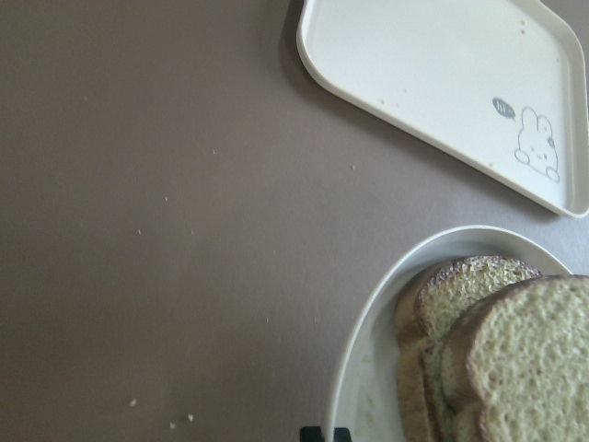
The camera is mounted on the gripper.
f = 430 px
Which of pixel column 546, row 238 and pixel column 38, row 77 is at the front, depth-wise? pixel column 38, row 77
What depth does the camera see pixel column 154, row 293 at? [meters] 0.215
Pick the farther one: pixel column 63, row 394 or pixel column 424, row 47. pixel column 424, row 47
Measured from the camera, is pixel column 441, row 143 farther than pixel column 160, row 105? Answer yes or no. Yes
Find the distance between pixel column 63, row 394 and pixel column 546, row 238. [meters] 0.368
